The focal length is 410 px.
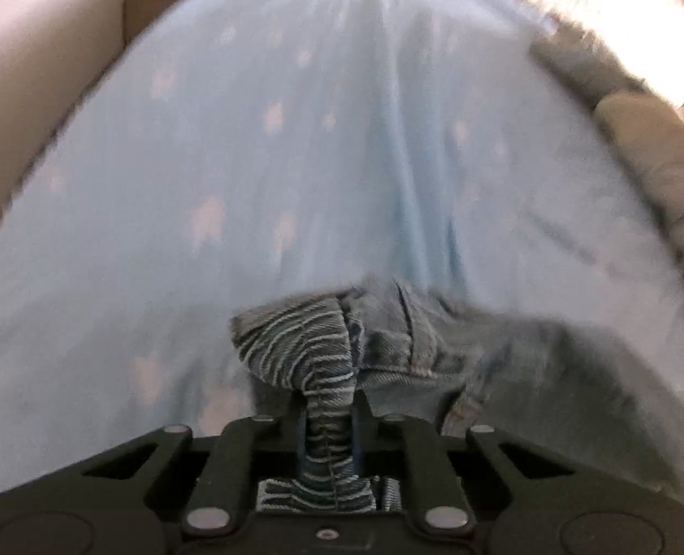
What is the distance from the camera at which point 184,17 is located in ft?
1.411

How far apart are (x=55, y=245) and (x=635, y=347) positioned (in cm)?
57.9

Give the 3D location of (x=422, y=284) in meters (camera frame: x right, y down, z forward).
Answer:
(0.063, 0.005, 0.312)

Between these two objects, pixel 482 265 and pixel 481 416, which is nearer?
pixel 481 416

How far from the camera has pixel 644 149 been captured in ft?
1.806

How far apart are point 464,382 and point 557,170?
0.410 meters

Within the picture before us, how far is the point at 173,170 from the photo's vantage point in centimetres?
30.2

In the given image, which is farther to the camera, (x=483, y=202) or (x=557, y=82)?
(x=557, y=82)

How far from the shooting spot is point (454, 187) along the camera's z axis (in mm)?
385

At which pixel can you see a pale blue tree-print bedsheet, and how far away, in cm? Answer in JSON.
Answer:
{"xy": [264, 150], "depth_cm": 33.9}

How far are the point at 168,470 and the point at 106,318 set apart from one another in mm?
202

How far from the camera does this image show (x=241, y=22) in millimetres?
448

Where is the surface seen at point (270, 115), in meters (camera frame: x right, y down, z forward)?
(-0.067, -0.157, 0.363)

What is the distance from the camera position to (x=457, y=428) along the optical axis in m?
0.213

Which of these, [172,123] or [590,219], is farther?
[590,219]

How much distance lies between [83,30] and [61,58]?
4.72 inches

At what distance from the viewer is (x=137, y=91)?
34.1 centimetres

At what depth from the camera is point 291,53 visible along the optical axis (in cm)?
43.2
